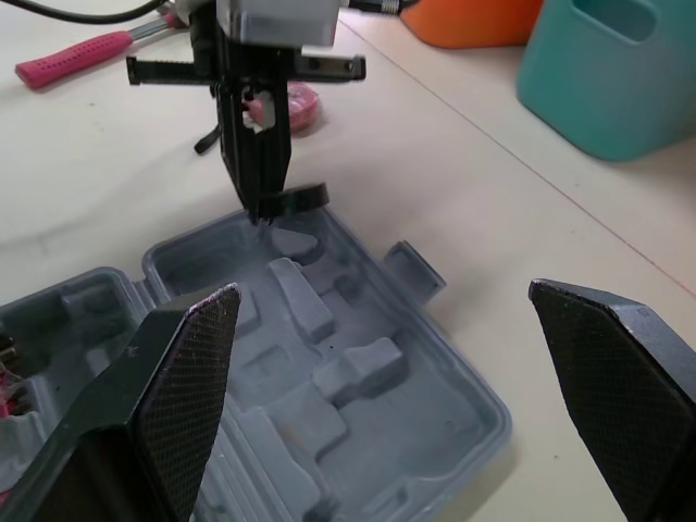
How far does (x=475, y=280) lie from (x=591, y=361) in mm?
207

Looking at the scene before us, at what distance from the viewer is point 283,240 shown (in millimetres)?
274

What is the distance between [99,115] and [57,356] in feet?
0.699

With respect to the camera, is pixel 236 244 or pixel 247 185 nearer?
pixel 247 185

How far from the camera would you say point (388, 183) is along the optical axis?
0.329 m

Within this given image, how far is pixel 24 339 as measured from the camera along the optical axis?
0.223 metres

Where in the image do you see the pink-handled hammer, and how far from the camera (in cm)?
(76, 60), 36.9 cm

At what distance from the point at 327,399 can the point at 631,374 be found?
17.0cm

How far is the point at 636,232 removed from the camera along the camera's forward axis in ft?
1.085

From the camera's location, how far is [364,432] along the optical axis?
0.214 metres

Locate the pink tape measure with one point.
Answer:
(301, 106)

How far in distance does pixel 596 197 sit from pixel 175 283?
0.331 m

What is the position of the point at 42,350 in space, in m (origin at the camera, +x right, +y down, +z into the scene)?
(-0.160, 0.048, 0.223)

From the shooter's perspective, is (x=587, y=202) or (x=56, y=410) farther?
(x=587, y=202)

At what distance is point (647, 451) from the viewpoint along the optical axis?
64 mm

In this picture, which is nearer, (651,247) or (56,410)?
(56,410)

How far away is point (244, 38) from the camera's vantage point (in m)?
0.167

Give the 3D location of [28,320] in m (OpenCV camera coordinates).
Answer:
(-0.167, 0.032, 0.222)

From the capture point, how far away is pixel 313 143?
0.349 m
